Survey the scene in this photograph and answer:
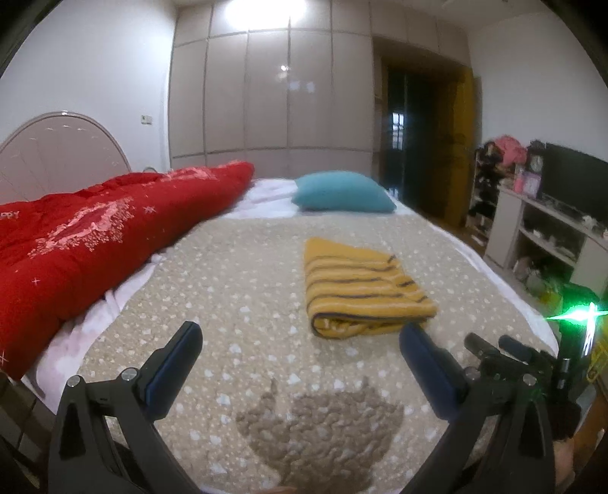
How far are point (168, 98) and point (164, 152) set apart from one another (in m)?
0.597

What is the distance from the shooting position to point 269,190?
1.245 meters

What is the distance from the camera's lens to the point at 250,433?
20.1 cm

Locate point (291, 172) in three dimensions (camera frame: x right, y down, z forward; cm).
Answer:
(-9.1, -80.1, 218.8)

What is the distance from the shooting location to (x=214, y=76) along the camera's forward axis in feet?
5.542

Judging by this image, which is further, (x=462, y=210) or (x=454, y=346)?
(x=462, y=210)

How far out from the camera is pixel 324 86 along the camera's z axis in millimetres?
1800

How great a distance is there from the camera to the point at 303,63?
168.4cm

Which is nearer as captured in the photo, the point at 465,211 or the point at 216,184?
the point at 216,184

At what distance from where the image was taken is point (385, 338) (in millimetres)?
333

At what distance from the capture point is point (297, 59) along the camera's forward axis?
65.55 inches

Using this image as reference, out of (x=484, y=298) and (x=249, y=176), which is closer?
(x=484, y=298)

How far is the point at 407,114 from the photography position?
8.626ft

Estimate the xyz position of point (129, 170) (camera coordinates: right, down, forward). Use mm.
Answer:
(-1320, -654, 1361)

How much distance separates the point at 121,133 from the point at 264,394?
1983 mm

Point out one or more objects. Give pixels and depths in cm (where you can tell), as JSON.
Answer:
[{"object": "red quilt", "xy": [95, 236]}, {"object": "beige spotted bedspread", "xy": [236, 274], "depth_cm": 51.2}, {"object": "teal pillow", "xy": [342, 192], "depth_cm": 89.5}]

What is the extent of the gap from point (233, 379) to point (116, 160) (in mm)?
1761

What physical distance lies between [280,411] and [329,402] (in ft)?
0.195
